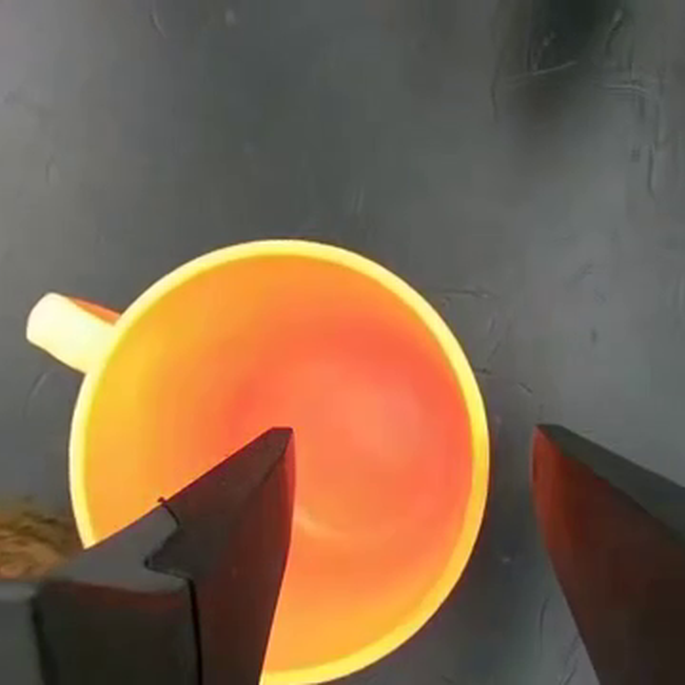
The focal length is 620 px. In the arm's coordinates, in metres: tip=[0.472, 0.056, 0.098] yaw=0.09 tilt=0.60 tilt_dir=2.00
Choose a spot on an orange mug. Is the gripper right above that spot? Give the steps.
Orange mug: at (360, 419)
Where the gripper would land: (449, 461)
Error right in the picture ≈ -0.028 m
Error up in the picture ≈ 0.014 m
Picture right, in the arm's axes = (cos(yaw), sin(yaw)) = (cos(0.09), sin(0.09)) = (0.996, 0.090)
Picture up, in the arm's axes = (-sin(yaw), cos(yaw)) = (-0.090, 0.996)
Move = error right * picture right + error up * picture up = -0.028 * (0.996, 0.090) + 0.014 * (-0.090, 0.996) = (-0.029, 0.011) m
Target = tip + move = (0.472, 0.056) + (-0.029, 0.011) = (0.443, 0.067) m
Length of the move = sqrt((-0.029)^2 + 0.011^2) = 0.031 m
Lined up (within 0.02 m)? 0.031 >= 0.02, so no
